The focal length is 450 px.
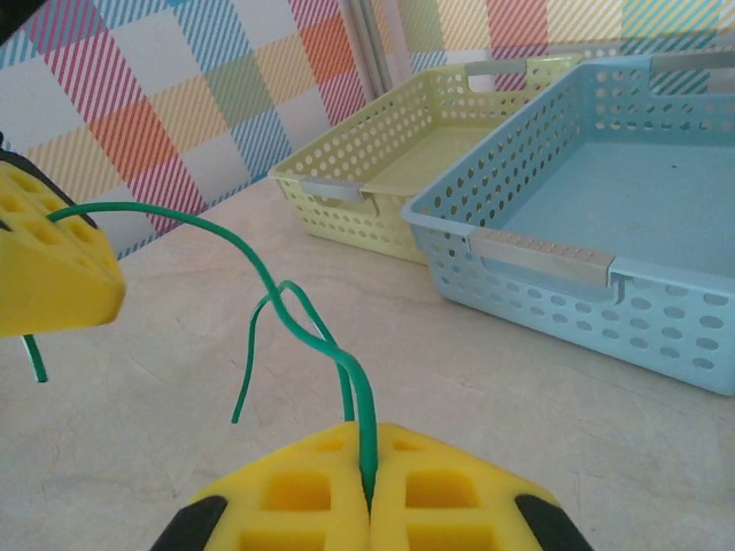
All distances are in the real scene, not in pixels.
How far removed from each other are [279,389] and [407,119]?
1.312ft

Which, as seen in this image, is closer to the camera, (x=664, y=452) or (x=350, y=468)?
(x=350, y=468)

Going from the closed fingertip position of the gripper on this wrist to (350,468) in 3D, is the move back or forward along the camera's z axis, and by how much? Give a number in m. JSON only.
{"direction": "back", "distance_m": 0.022}

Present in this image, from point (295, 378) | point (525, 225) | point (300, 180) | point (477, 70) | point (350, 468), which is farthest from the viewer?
point (477, 70)

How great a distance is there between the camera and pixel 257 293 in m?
0.444

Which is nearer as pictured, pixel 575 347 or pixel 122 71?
pixel 575 347

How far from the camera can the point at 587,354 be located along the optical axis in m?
0.277

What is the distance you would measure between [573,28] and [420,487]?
0.588 meters

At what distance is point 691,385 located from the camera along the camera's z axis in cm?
24.2

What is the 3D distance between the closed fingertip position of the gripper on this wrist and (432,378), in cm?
21.3

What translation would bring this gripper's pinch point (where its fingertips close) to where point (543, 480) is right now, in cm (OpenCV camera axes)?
(9.1, 6.8, 13.4)

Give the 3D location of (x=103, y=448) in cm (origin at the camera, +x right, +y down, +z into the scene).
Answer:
(-19.6, 13.0, 33.9)

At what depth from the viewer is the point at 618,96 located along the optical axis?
42.8 centimetres

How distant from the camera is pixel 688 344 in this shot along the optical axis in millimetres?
222

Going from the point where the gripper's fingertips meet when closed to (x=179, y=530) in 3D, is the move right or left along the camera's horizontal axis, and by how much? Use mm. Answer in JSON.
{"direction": "left", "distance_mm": 24}

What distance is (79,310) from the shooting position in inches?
5.56

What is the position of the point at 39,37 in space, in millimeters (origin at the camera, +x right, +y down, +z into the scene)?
(-387, -288, 537)

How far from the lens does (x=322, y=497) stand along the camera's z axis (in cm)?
7.1

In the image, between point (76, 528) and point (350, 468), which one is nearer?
point (350, 468)

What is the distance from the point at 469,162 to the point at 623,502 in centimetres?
24.2

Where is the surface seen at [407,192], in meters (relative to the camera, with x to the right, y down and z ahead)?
(0.034, -0.063, 0.338)

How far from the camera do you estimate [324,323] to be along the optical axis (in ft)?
1.237

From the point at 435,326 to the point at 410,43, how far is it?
56.4cm

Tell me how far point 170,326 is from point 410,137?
376mm

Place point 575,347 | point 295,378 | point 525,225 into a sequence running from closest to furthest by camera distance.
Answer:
point 575,347 → point 295,378 → point 525,225

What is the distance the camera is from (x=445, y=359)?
1.011 ft

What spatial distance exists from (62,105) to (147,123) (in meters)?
0.102
